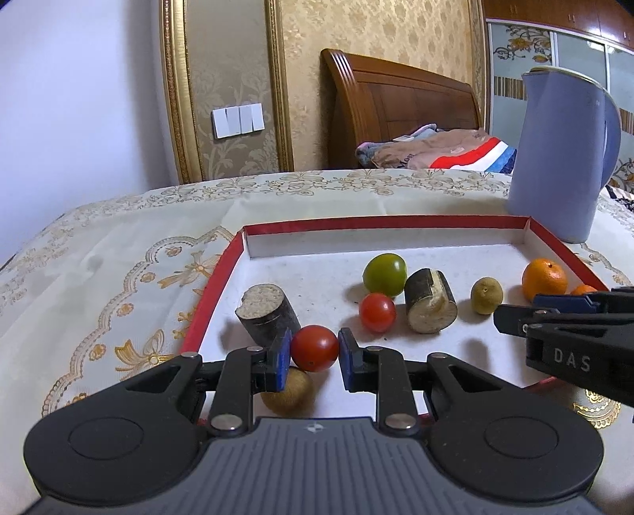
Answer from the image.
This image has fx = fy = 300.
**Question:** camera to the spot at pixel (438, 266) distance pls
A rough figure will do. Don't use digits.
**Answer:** Twenty-six centimetres

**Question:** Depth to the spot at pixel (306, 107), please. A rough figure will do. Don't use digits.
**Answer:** One hundred three centimetres

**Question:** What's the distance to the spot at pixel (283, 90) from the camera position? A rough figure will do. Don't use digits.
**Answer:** Eighty-seven centimetres

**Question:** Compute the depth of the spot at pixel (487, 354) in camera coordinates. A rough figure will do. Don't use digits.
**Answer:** Seventeen centimetres

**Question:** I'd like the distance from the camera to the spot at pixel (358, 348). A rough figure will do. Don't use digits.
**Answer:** Eleven centimetres

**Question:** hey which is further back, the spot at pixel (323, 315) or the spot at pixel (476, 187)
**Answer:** The spot at pixel (476, 187)

